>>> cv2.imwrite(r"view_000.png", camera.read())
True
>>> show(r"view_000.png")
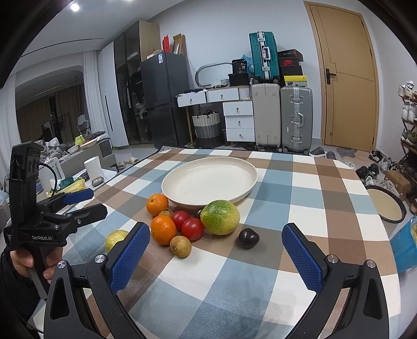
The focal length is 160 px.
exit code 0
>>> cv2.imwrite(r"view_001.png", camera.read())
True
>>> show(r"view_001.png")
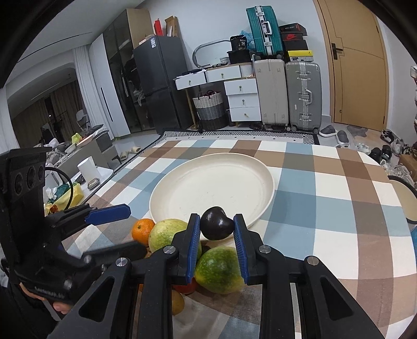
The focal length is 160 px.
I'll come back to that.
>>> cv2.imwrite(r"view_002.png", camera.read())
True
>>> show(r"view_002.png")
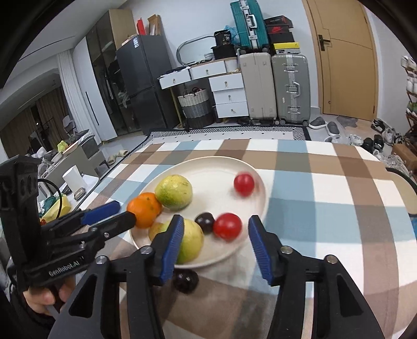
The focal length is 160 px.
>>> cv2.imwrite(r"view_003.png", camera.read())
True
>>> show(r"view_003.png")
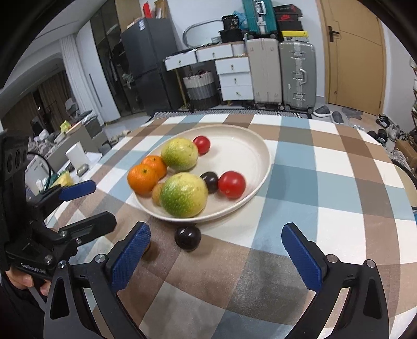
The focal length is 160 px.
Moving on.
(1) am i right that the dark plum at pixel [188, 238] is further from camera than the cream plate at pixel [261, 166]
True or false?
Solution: false
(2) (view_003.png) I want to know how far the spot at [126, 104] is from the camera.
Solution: 2.23 m
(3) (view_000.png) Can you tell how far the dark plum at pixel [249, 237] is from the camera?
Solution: 0.18 m
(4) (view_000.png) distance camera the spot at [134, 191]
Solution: 0.36 m
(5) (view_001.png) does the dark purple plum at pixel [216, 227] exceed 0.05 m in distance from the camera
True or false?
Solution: true
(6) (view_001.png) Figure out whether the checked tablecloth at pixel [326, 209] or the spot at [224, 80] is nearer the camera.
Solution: the checked tablecloth at pixel [326, 209]
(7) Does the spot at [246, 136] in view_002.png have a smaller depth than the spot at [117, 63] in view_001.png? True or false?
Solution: true
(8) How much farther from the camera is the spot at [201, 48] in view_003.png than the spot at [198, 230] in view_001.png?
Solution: 1.13 m
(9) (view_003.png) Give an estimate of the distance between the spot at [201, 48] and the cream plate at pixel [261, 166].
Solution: 1.71 m
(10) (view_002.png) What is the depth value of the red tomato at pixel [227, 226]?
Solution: 0.16 m
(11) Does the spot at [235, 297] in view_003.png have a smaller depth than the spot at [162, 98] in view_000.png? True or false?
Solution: true
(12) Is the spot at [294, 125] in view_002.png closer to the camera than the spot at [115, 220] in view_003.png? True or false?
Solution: false
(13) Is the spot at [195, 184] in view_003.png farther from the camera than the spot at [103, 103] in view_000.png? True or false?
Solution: false
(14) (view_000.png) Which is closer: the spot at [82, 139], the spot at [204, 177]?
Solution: the spot at [204, 177]
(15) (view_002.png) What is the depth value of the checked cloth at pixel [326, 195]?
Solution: 0.19 m
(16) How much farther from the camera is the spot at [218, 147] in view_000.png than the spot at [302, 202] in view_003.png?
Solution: 1.84 m
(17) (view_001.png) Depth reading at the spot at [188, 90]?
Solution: 1.80 m
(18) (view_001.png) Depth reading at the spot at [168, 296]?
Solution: 0.05 m
